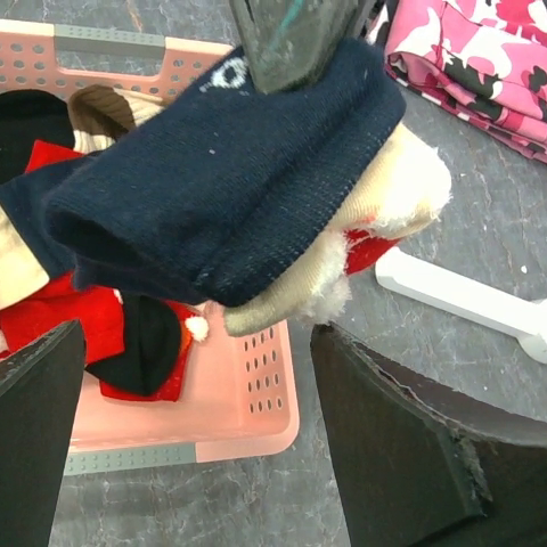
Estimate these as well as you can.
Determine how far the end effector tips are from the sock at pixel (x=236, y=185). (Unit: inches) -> 2.7 inches in a straight line.
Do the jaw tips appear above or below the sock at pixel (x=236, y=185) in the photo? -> The jaw tips appear below the sock at pixel (x=236, y=185) in the photo.
